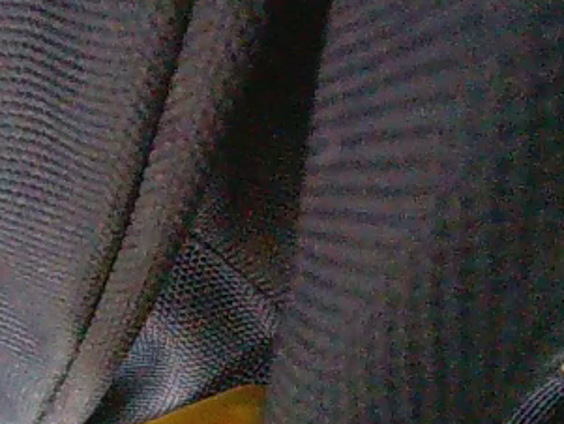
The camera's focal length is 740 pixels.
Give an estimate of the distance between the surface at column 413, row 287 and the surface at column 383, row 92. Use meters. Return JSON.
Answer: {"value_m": 0.013}
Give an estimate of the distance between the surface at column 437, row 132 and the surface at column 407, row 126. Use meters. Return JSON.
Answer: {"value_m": 0.002}
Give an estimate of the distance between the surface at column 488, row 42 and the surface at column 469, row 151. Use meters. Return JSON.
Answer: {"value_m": 0.007}
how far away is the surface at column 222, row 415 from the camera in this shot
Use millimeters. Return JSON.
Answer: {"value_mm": 83}
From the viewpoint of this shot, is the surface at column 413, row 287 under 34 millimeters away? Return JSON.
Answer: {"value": false}
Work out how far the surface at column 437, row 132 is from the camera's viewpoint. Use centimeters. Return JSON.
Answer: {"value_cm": 4.6}
